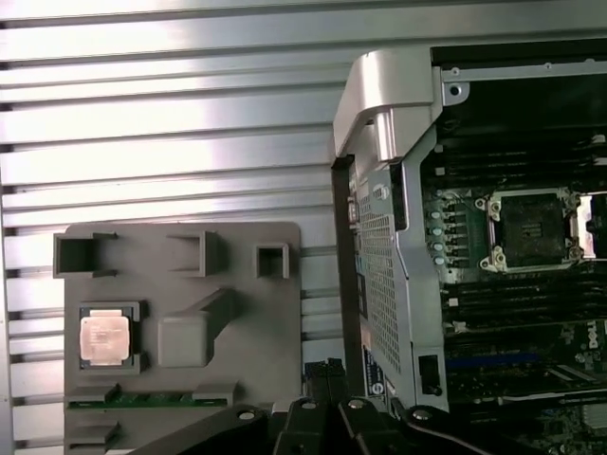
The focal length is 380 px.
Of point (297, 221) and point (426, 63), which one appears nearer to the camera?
point (426, 63)

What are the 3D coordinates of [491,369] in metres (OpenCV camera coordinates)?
(0.160, 0.116, 0.315)

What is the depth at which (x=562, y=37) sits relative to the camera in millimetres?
372

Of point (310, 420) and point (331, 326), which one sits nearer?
point (310, 420)

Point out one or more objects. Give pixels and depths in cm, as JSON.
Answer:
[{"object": "cpu", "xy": [105, 337], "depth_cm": 33.1}]

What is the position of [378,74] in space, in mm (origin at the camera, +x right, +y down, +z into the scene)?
(40, -81, 193)

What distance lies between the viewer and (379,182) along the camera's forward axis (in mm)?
207

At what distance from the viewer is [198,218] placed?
0.36m

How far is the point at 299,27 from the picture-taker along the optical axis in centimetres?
36.6

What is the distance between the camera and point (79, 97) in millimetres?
359

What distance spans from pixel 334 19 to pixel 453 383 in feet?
1.14

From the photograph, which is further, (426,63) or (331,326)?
(331,326)

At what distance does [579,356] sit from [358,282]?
21.8cm

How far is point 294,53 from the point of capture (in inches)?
14.37

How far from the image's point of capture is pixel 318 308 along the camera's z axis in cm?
35.8

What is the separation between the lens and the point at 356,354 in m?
0.34

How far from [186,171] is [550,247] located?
1.137 ft

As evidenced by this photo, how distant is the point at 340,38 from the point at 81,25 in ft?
0.83
